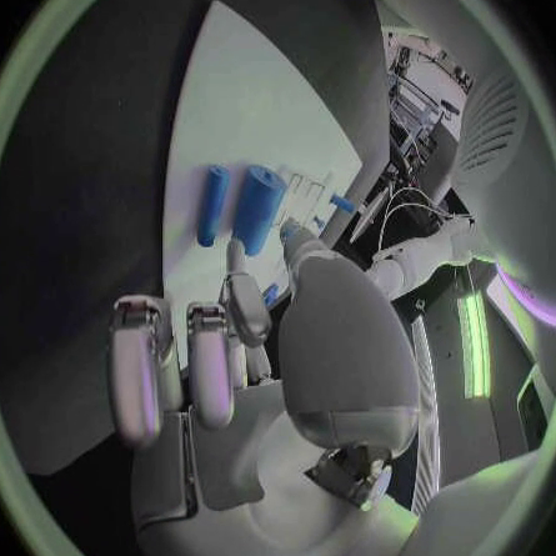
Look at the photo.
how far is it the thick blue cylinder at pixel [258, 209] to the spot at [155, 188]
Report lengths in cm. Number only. 7.4
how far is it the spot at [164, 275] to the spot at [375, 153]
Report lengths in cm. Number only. 49.8
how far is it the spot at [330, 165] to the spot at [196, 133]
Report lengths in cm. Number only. 20.3
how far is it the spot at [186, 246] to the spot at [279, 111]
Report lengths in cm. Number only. 11.4
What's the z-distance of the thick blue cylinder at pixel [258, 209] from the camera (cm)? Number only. 12.6
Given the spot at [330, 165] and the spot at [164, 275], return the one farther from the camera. spot at [330, 165]
